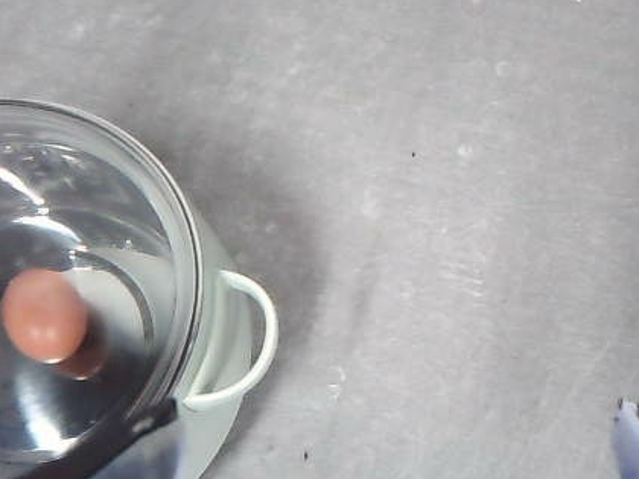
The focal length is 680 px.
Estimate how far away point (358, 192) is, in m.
0.509
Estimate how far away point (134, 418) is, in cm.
10.3
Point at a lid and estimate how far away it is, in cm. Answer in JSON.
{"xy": [58, 259], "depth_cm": 44.2}
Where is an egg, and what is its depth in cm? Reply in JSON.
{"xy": [44, 312], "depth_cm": 38.3}
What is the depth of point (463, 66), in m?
0.549
